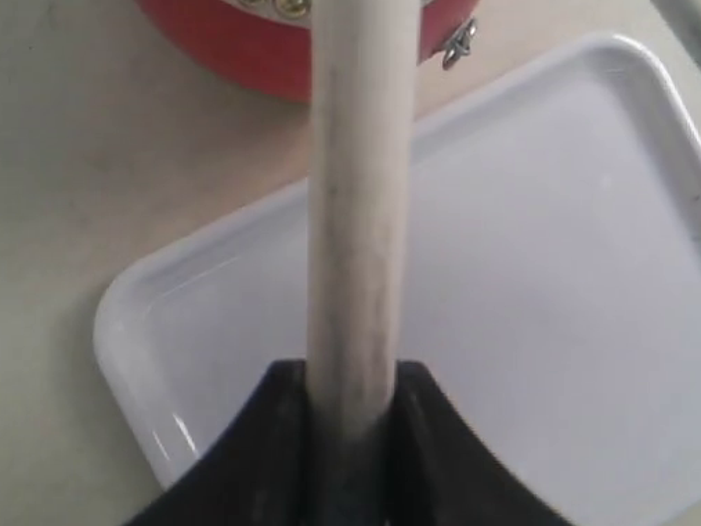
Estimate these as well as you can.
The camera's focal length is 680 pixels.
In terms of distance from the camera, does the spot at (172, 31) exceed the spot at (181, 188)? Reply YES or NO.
NO
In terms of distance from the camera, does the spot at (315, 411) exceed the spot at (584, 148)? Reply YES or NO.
NO
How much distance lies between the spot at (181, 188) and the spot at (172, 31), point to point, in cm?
Roughly 7.0 centimetres in a straight line.
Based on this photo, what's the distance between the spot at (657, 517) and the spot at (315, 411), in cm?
They're about 25.1 centimetres apart.
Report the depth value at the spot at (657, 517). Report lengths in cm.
About 29.2 centimetres.
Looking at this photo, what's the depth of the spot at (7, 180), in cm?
About 25.7 centimetres.
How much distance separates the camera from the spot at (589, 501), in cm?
Estimated at 29.0 centimetres.
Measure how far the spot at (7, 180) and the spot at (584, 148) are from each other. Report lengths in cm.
It's about 23.2 centimetres.
